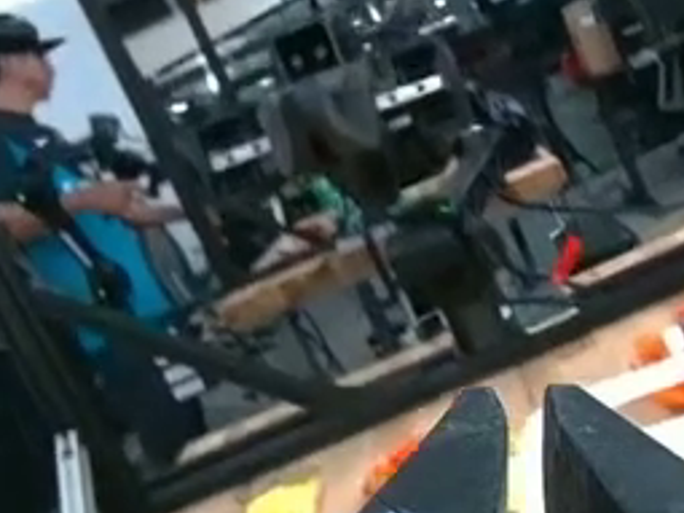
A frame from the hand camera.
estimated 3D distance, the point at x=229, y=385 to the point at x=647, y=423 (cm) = 49.2
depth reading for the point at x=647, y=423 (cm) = 43.0
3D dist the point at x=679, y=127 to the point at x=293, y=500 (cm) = 382.4
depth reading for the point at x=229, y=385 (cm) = 84.6
